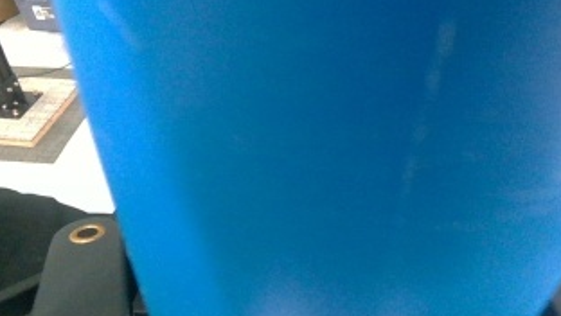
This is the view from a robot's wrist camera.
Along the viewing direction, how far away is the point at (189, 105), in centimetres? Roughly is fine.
5cm
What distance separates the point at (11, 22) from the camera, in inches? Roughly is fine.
101in
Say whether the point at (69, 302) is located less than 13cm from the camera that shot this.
yes
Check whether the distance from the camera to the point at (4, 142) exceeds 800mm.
yes
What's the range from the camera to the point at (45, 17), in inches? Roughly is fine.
93in
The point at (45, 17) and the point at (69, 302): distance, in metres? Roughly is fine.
2.89m
